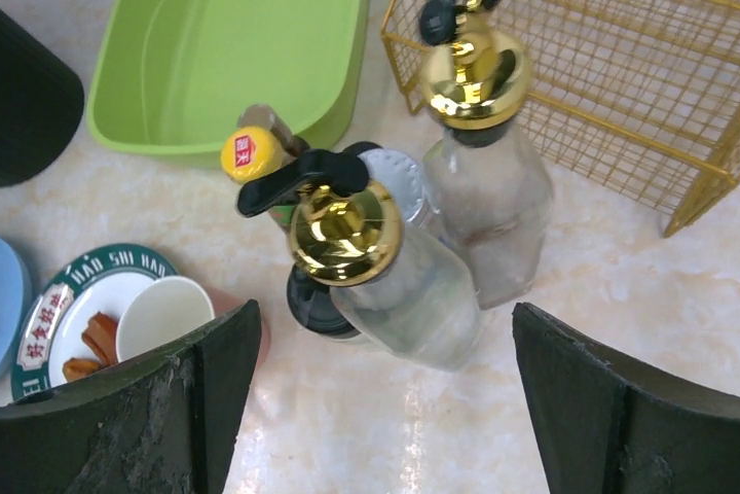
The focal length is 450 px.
Only counting the approach direction, the food plate at x=96, y=287 is forward of the fingertip plane by 187 mm.
The gold-capped bottle at x=485, y=175 is positioned to the gripper's right.
Projected onto the approach axis, the distance from the fingertips to the gold-capped bottle at x=485, y=175 comes to 54 mm.
For the fingers to line up with the food plate at x=96, y=287, the hand should shift 310 mm to the left.
